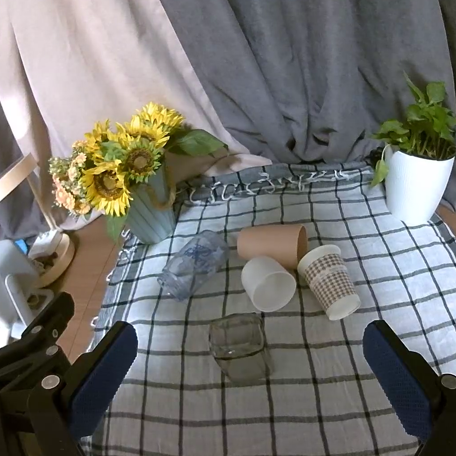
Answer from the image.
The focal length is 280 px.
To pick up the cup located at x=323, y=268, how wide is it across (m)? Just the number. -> 0.056
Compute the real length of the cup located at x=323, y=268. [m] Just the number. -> 0.108
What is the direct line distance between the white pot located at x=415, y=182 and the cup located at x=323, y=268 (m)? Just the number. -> 0.238
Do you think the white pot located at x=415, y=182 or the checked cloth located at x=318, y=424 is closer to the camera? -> checked cloth
